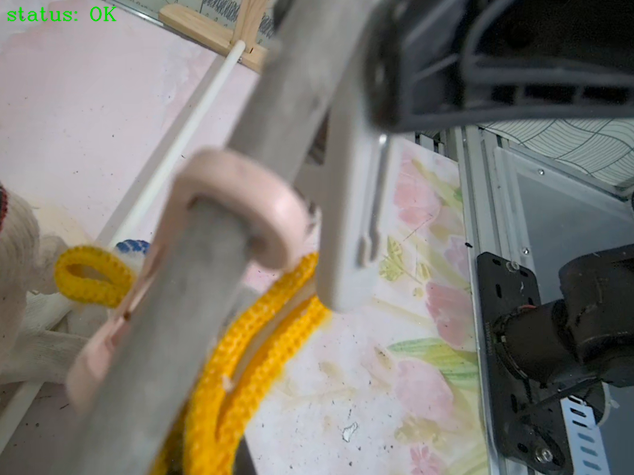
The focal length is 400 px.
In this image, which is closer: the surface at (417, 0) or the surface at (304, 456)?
The surface at (417, 0)
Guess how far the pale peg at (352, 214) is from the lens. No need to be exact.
74 mm
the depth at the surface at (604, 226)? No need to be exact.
683 mm
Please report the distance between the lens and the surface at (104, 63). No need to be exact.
395 mm
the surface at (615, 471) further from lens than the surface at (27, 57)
Yes
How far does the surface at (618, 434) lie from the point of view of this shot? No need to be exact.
503 mm
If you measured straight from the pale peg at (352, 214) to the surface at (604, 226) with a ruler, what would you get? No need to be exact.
715 mm
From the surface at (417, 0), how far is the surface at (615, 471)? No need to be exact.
545 mm
